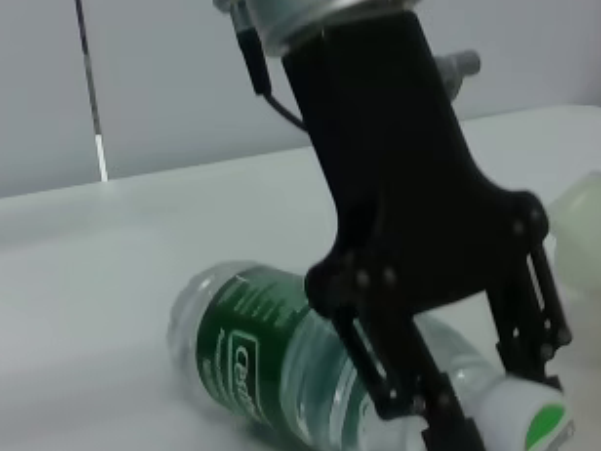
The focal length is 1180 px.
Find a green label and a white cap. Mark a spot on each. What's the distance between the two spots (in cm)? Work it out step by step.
Green label: pixel (248, 327), depth ~ 44.6 cm
White cap: pixel (525, 424), depth ~ 34.2 cm
Difference in the image plane ~ 8.5 cm
Depth difference = 44.6 - 34.2 = 10.4 cm
Total distance = sqrt(difference in the image plane**2 + depth difference**2) = sqrt(8.5**2 + 10.4**2) = 13.4 cm
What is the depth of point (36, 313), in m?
0.617
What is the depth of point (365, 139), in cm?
33.8
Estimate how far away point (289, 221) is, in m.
0.725
